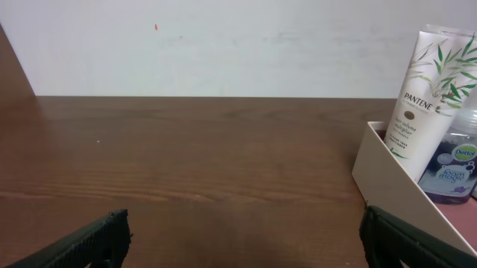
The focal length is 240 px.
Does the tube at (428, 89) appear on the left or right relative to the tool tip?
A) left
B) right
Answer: B
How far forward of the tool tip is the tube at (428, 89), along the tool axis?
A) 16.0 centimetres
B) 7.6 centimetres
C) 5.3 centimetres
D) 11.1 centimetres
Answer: A
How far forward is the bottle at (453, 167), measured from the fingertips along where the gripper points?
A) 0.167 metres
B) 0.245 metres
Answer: A
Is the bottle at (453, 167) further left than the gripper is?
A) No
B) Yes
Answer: A
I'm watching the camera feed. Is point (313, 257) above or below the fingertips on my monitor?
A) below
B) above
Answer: A
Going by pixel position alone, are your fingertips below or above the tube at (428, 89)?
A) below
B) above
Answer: A
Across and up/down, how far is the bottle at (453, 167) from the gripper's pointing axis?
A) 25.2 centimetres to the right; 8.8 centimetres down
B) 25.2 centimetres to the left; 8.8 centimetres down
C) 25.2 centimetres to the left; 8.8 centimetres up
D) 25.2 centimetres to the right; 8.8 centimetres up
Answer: A
